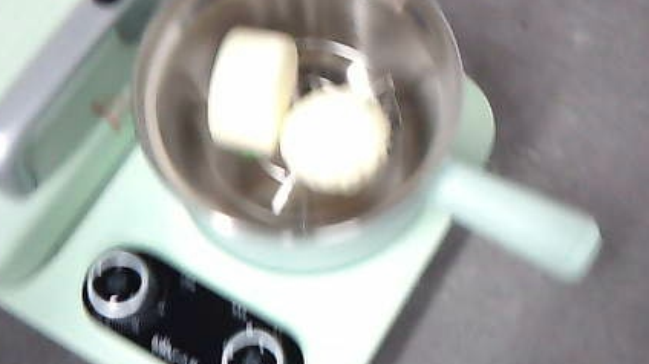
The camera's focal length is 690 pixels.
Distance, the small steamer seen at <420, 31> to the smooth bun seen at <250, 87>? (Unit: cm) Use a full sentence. The 3D distance between the small steamer seen at <420, 31> and the smooth bun seen at <250, 87> comes to 8.5 centimeters.
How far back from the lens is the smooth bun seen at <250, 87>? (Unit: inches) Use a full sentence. The z-distance from the camera to the smooth bun seen at <250, 87> is 13.2 inches.
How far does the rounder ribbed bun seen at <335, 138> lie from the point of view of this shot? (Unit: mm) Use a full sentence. The rounder ribbed bun seen at <335, 138> appears at a camera distance of 332 millimeters.
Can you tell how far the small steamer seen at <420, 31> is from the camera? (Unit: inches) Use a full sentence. The small steamer seen at <420, 31> appears at a camera distance of 12.4 inches.
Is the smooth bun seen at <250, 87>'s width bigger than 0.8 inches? Yes
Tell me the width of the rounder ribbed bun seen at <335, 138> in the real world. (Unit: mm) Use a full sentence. The rounder ribbed bun seen at <335, 138> measures 54 millimeters across.
